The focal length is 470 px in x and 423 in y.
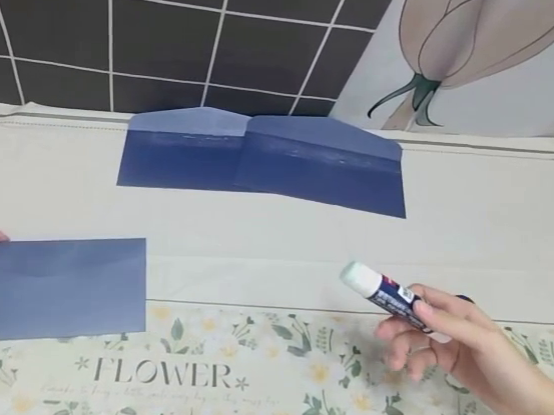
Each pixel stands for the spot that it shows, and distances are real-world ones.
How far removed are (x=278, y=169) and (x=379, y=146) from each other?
149 millimetres

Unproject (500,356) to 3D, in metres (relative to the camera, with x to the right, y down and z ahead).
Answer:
(0.154, 0.114, 0.376)

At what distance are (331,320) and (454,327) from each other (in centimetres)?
15.0

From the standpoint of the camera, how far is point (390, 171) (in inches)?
25.64

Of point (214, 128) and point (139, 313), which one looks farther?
point (214, 128)

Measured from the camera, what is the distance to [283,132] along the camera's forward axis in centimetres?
65.0

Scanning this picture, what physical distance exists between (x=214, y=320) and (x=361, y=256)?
0.606 feet

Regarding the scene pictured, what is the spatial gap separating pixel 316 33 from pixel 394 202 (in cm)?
25.3

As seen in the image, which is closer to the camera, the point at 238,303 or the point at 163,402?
the point at 163,402

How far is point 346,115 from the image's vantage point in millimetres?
673

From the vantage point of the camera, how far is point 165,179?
58.1 cm

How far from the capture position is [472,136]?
2.380 feet

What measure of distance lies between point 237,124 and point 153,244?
0.234m

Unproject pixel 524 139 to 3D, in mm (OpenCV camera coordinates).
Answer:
(358, -114, 734)

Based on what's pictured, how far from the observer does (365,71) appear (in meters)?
0.609

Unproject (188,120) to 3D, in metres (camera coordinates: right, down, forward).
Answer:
(-0.123, -0.134, 0.636)

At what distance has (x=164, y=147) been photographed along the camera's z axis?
609 mm

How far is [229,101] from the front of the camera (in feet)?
2.075

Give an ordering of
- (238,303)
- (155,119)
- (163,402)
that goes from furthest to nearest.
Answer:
1. (155,119)
2. (238,303)
3. (163,402)

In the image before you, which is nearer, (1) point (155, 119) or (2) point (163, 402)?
(2) point (163, 402)

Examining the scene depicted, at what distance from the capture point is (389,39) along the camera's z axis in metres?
0.569

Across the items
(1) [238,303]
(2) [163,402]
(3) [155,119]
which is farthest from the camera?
(3) [155,119]

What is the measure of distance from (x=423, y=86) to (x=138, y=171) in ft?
1.324
